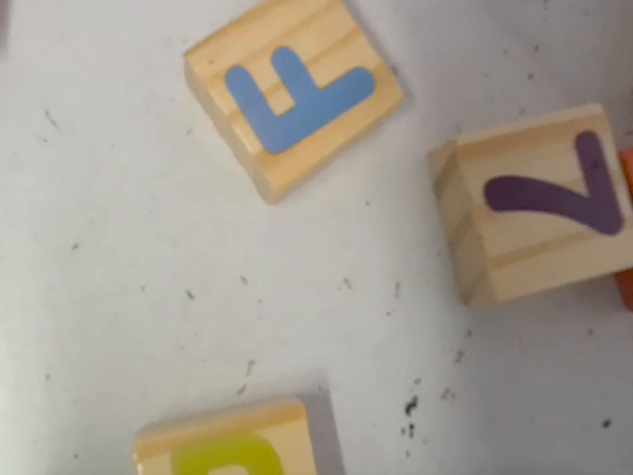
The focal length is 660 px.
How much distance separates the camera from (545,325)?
139mm

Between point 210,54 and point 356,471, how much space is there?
77 mm

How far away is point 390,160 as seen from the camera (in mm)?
137

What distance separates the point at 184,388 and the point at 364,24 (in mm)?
78

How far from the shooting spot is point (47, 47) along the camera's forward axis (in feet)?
0.415

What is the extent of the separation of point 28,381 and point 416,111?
9.1cm

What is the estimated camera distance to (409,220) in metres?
0.136

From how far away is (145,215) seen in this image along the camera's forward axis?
126 millimetres

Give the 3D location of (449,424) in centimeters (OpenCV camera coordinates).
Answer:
(2.5, 3.4, 13.2)

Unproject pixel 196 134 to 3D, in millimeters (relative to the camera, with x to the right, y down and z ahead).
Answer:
(-25, -19, 130)

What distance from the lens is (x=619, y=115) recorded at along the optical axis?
0.148m

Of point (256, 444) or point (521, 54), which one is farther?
point (521, 54)

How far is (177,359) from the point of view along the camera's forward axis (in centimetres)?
12.4

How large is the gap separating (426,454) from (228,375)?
0.040m

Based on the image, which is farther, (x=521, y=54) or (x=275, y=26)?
(x=521, y=54)

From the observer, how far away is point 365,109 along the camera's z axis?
0.401 ft

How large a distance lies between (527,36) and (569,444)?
7.8cm

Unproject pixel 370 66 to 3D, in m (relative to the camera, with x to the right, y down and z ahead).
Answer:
(0.009, -0.029, 0.123)

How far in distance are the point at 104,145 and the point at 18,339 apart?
38 millimetres

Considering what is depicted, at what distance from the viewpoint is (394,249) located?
13.5 centimetres
